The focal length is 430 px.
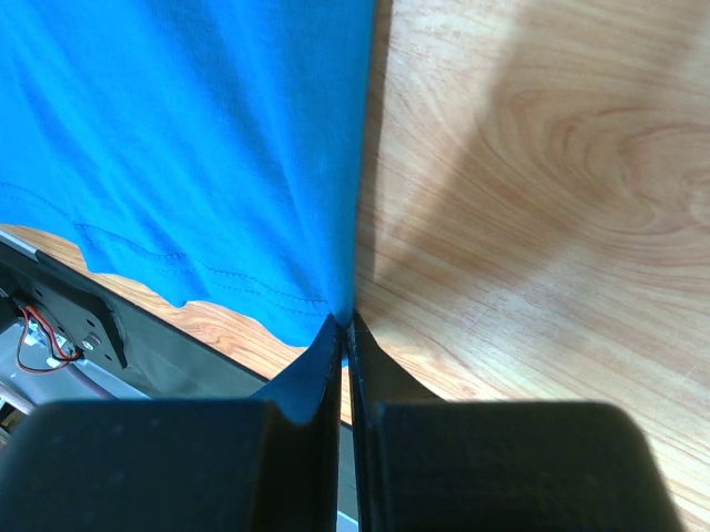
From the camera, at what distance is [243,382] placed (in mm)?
225

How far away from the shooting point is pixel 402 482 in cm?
2.9

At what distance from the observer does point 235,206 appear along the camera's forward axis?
132 mm

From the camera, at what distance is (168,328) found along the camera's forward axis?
226 mm

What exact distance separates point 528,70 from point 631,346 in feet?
0.235

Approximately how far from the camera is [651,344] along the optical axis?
10.0cm

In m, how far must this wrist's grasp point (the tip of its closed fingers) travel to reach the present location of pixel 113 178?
0.098

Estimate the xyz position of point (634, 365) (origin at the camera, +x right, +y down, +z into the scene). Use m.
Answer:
(0.071, 0.025, 0.107)

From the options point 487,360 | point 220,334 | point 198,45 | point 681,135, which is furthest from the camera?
point 220,334

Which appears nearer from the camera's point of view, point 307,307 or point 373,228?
point 373,228

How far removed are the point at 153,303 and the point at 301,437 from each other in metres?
0.198

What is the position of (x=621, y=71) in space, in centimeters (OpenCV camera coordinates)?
(4.5, -3.2, 6.9)

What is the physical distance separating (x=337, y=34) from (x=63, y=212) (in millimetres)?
173

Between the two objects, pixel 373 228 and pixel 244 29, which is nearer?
pixel 244 29

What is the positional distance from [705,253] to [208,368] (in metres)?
0.219

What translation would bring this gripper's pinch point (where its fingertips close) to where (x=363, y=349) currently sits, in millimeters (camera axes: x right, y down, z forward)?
(4, 1, -43)

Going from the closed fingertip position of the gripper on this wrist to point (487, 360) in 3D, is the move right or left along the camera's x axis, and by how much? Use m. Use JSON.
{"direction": "right", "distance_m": 0.043}

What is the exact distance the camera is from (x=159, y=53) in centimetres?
10.7

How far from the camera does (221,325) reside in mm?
200

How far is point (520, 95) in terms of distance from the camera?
0.259ft

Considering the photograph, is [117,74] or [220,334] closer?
[117,74]

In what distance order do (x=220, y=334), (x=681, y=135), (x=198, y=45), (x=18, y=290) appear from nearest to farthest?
(x=681, y=135) < (x=198, y=45) < (x=220, y=334) < (x=18, y=290)

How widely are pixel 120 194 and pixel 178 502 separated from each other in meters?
0.156

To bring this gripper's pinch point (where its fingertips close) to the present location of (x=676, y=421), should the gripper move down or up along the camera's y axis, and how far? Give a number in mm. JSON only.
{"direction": "down", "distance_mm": 21}

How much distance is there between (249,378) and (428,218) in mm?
150

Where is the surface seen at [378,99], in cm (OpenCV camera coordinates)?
(0.6, -3.5, 9.2)

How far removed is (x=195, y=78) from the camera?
107 millimetres
